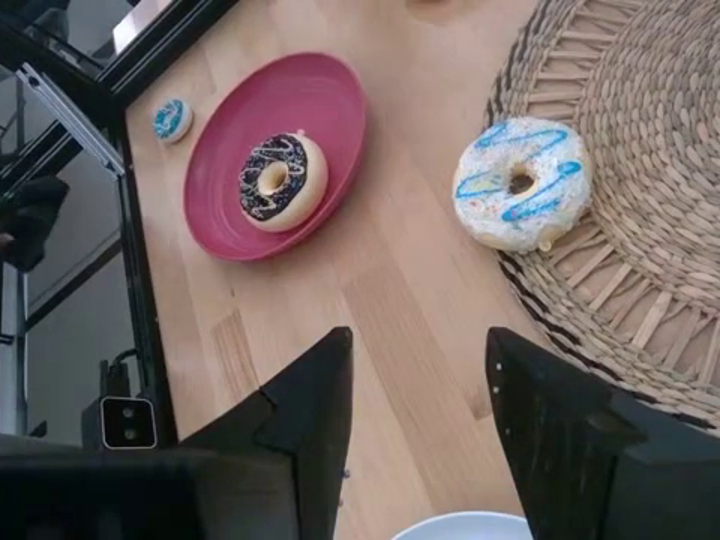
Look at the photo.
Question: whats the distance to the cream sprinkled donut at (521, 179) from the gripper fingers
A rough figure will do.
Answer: Approximately 0.21 m.

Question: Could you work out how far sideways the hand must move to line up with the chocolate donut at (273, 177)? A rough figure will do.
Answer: 0.10 m left.

